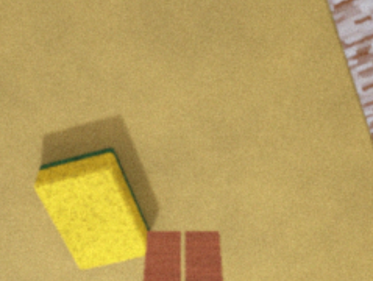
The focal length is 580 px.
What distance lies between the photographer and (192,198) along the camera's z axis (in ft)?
1.532

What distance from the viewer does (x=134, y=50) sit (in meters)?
0.393

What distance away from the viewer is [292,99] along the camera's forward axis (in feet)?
1.370

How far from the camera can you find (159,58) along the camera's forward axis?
1.302 ft

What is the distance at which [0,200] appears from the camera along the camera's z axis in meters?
0.463

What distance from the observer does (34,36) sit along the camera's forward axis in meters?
0.386

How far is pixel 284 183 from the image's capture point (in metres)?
0.460

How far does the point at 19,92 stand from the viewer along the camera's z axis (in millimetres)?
409
